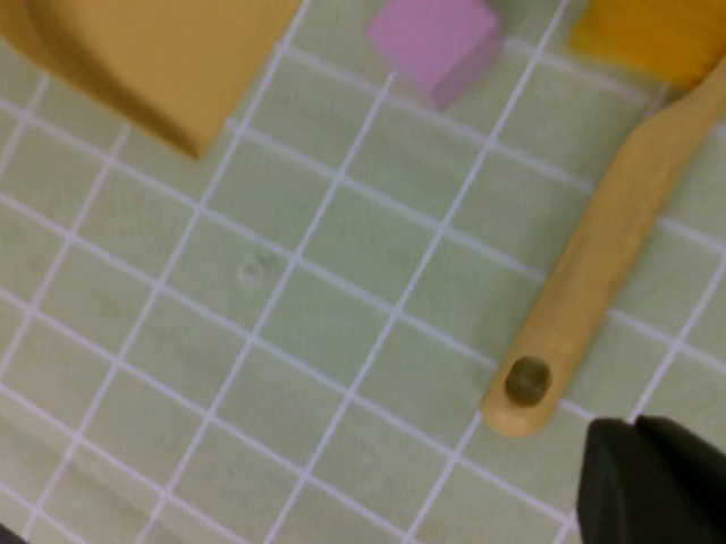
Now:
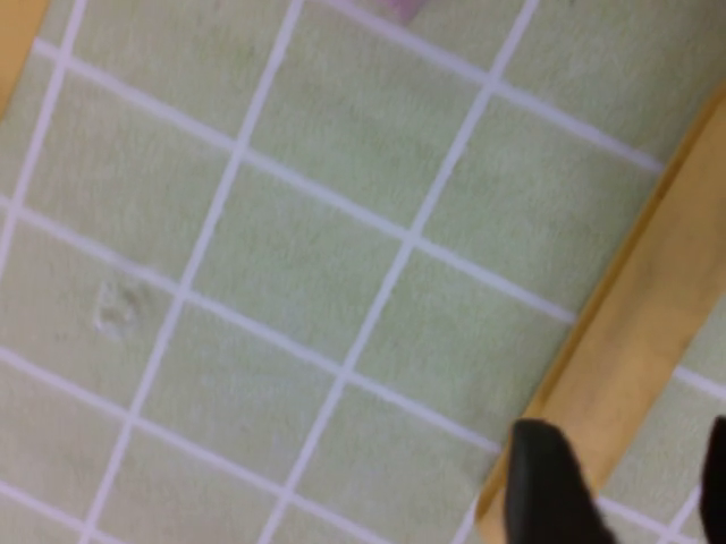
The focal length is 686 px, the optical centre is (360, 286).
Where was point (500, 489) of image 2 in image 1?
on the gripper
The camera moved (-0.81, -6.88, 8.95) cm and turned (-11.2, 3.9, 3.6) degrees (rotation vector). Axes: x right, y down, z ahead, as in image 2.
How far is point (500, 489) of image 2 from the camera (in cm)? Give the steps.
Same point in image 1: it moves with the camera, so can't triangulate
Depth by eye ≈ 9.1 cm
